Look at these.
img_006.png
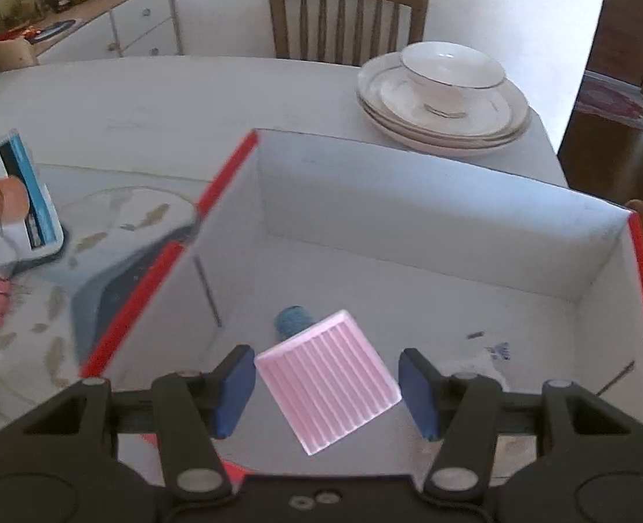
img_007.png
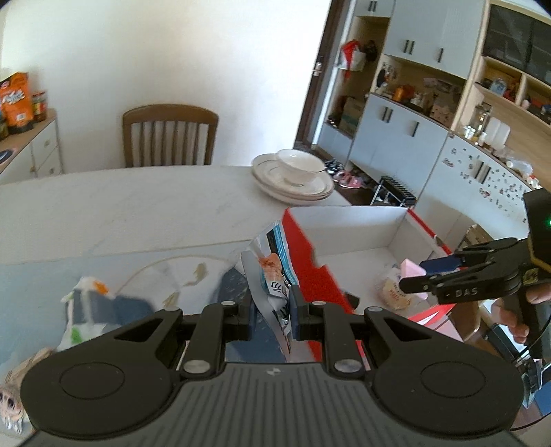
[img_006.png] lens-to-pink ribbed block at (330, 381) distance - 15 cm
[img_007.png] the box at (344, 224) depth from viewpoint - 44 cm
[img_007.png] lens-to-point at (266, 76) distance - 113 cm
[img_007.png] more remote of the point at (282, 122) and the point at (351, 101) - the point at (351, 101)
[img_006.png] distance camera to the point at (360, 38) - 111 cm
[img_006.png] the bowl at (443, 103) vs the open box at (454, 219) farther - the bowl
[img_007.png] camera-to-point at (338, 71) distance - 262 cm
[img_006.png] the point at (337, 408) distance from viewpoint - 15 cm
